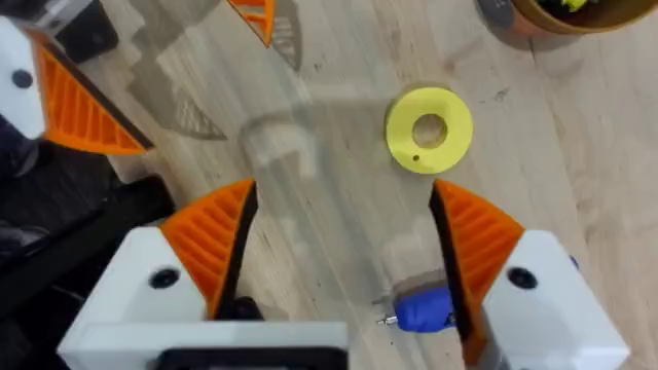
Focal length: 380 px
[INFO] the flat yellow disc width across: 8.9 cm
